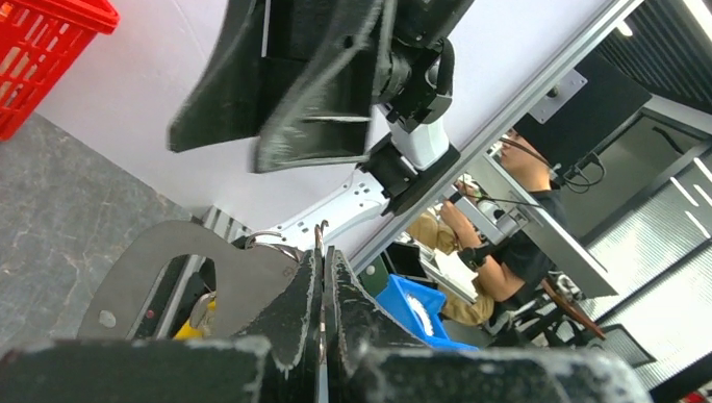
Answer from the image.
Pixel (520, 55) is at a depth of 76.3 cm.
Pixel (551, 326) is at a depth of 357.4 cm.
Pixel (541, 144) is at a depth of 94.9 cm.
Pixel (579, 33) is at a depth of 75.2 cm.
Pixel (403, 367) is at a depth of 3.2 cm.
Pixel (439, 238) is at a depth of 152.9 cm.
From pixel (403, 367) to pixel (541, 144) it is 100.0 cm.
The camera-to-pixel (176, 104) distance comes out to 74.9 cm.
